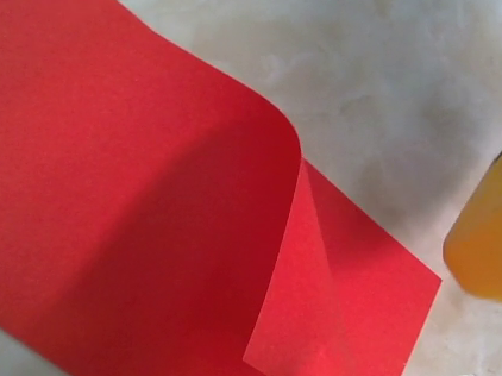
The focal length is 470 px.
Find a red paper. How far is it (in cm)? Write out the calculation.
Position in the image: (113, 199)
Opposite edges: (28, 344), (223, 74)
Span in pixels = √((223 - 28)² + (344 - 74)²) = 333 px
Real span ≈ 10.0 cm
Depth = focal length · real span / span in pixels = 470 · 10.0 / 333 = 14.1 cm
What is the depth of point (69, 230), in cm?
12.3
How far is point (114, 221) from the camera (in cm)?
12.9
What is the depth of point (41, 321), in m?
0.115
